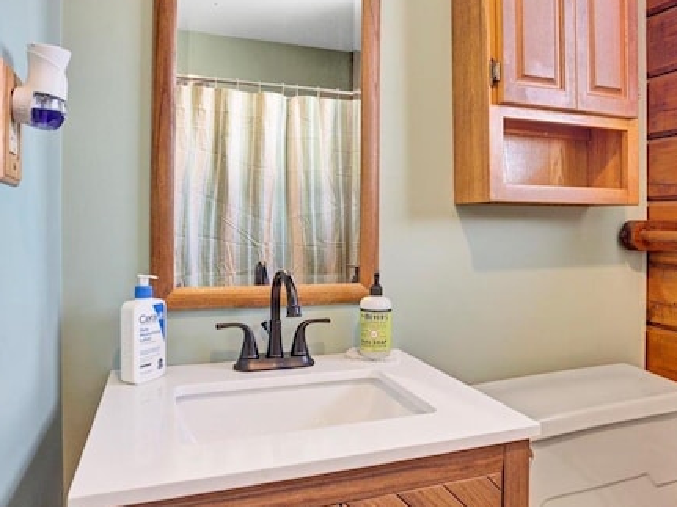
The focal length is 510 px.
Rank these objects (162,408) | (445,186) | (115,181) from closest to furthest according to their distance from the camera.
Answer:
(162,408), (115,181), (445,186)

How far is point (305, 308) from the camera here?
1234 millimetres

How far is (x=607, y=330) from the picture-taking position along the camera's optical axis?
4.99 feet

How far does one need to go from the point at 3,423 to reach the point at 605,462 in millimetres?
1159

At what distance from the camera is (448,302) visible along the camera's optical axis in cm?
135

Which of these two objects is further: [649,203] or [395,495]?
[649,203]

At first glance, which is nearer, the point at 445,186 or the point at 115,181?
the point at 115,181

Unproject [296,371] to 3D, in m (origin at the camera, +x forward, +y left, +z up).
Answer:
(1.09, 0.09, -0.25)

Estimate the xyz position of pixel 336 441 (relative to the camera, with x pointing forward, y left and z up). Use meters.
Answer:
(0.73, 0.00, -0.27)

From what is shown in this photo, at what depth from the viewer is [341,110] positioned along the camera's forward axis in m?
1.25

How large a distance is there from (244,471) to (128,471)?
0.15 meters

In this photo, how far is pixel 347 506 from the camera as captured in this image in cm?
70

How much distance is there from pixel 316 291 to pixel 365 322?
0.49ft

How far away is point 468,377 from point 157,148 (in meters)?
0.97

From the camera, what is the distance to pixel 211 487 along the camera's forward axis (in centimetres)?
64

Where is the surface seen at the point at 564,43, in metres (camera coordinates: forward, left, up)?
(1.24, -0.56, 0.52)

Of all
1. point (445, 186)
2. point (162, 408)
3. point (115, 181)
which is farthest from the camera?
point (445, 186)

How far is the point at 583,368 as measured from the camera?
1.47m

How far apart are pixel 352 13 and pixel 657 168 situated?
1044 millimetres

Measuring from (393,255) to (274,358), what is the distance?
411mm

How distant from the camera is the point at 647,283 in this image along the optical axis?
156 cm

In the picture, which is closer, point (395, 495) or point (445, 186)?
point (395, 495)

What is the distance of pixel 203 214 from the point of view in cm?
115
